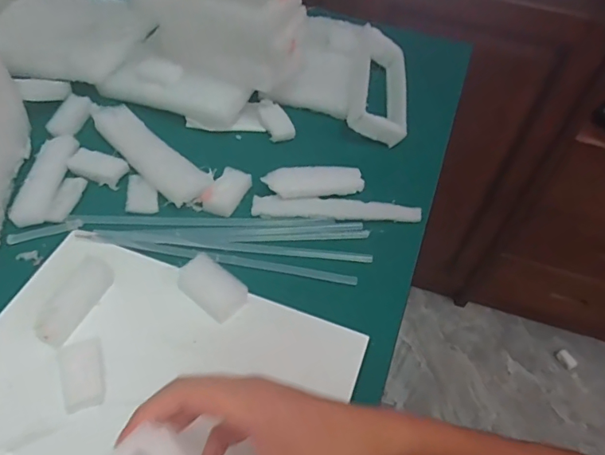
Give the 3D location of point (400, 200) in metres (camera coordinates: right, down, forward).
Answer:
(0.108, -0.030, 0.544)

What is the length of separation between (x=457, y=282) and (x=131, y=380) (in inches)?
42.20

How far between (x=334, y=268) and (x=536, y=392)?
98.3 centimetres

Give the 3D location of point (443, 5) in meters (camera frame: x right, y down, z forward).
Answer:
(0.240, -0.380, 0.844)

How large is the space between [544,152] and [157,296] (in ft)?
2.652

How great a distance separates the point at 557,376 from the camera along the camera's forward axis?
1.237 meters

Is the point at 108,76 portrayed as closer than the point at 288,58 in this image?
No

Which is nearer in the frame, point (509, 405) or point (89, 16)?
point (89, 16)

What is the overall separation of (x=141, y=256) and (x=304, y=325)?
0.167 meters

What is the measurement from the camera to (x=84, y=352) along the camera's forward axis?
0.395m

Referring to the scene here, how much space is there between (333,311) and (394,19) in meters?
0.525

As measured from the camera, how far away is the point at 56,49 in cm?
62.4

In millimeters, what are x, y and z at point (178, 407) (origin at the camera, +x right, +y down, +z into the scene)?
(-69, 101, 276)

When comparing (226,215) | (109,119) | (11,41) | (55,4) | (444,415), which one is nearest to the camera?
(226,215)

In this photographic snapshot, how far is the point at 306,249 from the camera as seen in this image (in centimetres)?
49.2

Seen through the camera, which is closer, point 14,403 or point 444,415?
point 14,403

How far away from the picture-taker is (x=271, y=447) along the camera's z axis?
27.1 cm

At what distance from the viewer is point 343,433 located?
284 millimetres

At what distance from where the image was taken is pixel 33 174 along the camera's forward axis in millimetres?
516

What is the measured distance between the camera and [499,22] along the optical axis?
823mm

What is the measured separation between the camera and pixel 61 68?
60.4cm

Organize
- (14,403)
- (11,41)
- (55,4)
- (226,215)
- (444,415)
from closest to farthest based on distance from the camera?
(14,403) < (226,215) < (11,41) < (55,4) < (444,415)

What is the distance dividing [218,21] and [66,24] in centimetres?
26.3
